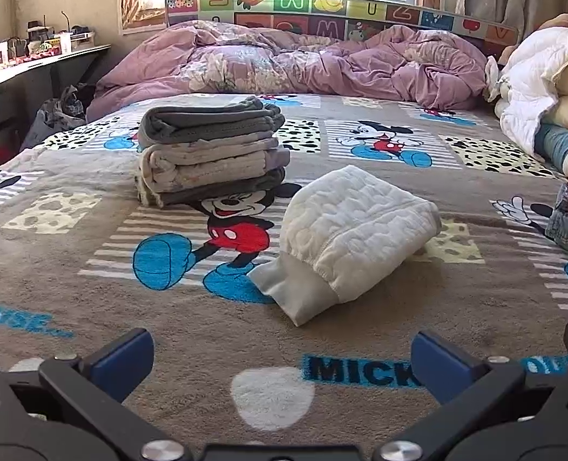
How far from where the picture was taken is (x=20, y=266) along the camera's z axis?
44.2cm

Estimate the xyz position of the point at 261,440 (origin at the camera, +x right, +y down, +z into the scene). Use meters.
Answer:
(-0.017, 0.159, 0.275)

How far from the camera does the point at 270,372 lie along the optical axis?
335 mm

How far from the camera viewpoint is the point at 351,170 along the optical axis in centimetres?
53.7

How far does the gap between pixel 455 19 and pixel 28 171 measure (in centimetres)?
179.1

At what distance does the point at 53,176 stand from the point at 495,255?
31.68 inches

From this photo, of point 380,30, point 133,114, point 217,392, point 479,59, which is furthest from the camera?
point 380,30

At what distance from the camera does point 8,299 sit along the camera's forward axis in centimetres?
38.5

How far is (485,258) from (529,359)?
7.43 inches

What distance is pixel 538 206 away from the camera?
2.176ft

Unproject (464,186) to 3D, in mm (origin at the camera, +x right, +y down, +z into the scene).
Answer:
(346, -87, 719)

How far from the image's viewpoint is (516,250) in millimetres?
523

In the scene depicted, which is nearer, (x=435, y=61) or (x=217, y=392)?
(x=217, y=392)

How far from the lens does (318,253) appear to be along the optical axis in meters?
0.415

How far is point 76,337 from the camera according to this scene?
349 millimetres

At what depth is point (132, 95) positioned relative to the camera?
1.459 meters

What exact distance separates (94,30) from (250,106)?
5.269ft

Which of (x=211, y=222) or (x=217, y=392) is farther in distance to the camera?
(x=211, y=222)

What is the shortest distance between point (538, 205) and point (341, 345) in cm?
55.6

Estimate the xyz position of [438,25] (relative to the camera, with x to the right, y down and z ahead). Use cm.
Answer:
(71.1, -95.2, 158.6)

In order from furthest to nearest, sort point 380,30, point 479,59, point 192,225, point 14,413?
point 380,30, point 479,59, point 192,225, point 14,413

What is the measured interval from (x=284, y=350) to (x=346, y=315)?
0.081 meters

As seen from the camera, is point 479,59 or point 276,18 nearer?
point 479,59
